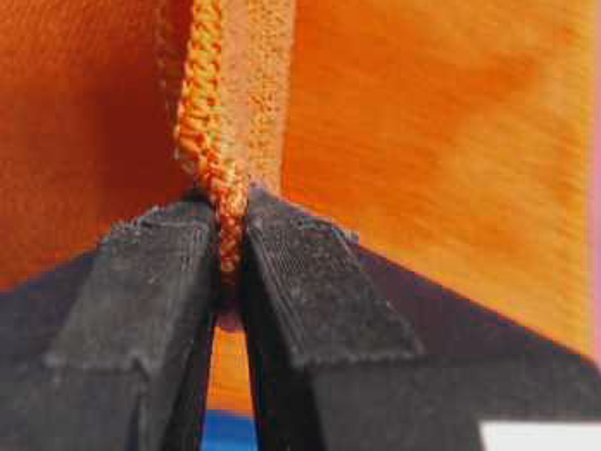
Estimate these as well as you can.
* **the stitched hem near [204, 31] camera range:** 142 mm
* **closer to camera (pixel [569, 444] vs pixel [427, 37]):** pixel [569, 444]
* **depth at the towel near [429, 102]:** 261 mm
